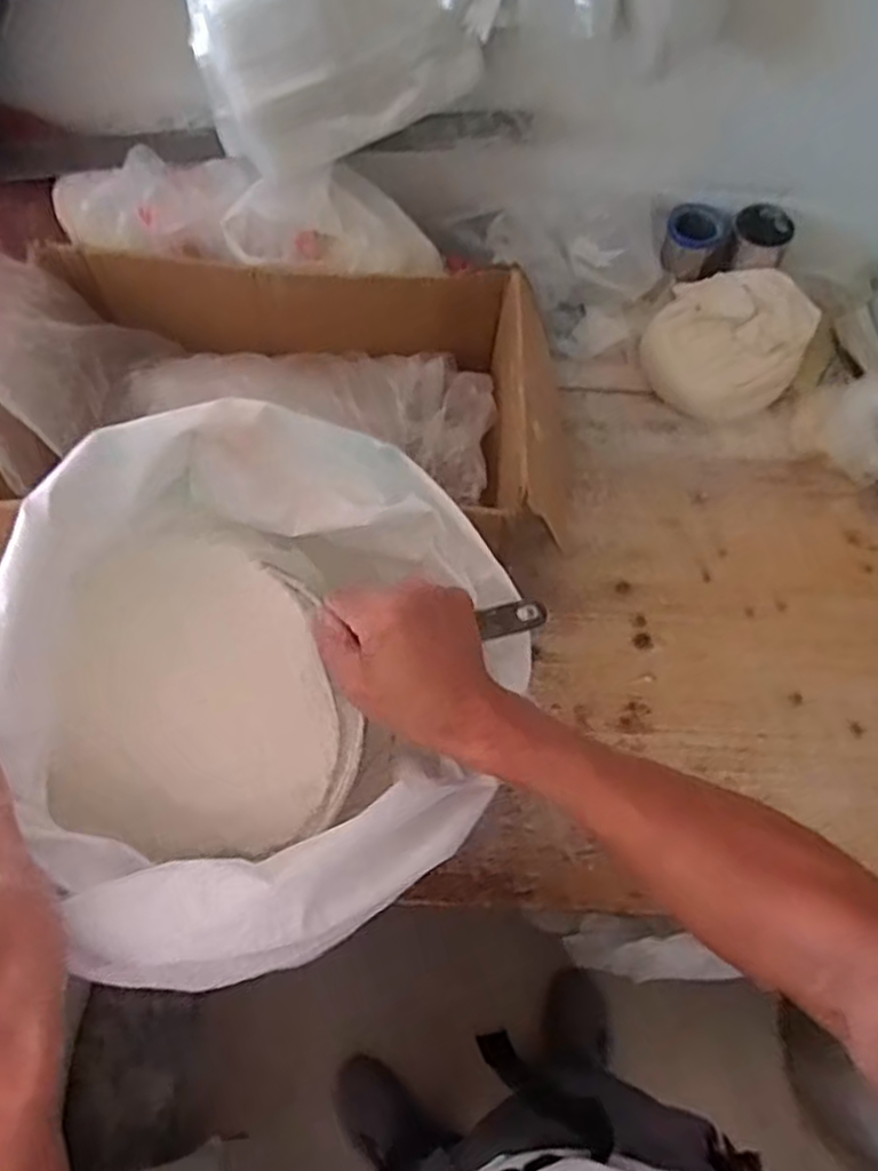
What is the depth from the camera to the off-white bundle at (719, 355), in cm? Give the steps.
Edges: (640, 338), (813, 338)
Physical size parallel to the image plane ~ 22.4 cm
Apparent size = 813 - 640 = 173 px
Focal length ~ 810 px
Distance from the camera = focal length * physical size / apparent size = 810 * 22.4 / 173 = 104.9 cm
